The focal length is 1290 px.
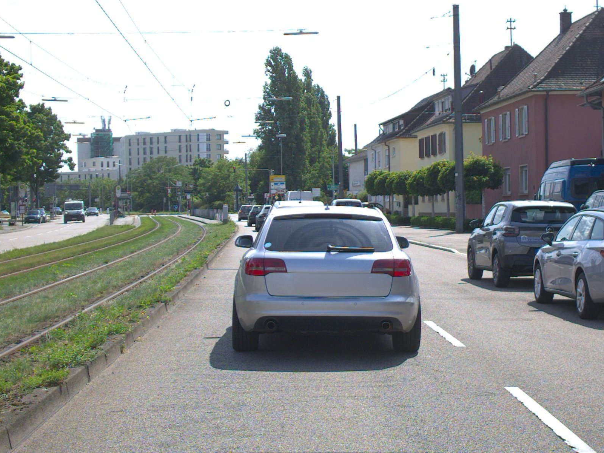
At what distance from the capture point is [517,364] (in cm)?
1226

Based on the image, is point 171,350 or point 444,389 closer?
point 444,389

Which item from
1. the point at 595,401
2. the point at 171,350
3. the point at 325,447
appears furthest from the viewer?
the point at 171,350

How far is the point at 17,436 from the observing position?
7.74 m

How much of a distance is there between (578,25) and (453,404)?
6374cm

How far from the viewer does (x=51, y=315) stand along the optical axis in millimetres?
16250

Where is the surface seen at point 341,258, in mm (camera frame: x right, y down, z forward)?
(351, 286, 11650)

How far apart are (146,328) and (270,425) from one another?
497cm

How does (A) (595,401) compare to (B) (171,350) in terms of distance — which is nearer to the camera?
(A) (595,401)

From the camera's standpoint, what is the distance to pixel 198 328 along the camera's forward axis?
15.6 metres

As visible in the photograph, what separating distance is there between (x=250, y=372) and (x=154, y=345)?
8.00 feet

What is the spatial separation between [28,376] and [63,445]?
228cm

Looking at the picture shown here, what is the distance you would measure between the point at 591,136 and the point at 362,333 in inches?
2069

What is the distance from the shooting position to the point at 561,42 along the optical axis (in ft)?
236

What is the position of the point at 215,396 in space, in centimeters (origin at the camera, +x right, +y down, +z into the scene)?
(-68, 132, 1015)

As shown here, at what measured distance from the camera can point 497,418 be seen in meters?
9.17

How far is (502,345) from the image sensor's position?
13.9 m

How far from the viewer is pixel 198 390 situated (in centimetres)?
1039

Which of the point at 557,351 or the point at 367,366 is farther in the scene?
the point at 557,351

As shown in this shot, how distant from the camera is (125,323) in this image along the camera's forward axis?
48.9 feet

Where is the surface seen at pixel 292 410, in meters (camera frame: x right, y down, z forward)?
(-0.07, 1.34, 9.44)

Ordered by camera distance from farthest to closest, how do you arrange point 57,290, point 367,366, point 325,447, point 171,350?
point 57,290 > point 171,350 > point 367,366 > point 325,447

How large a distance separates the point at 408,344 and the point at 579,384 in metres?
2.02
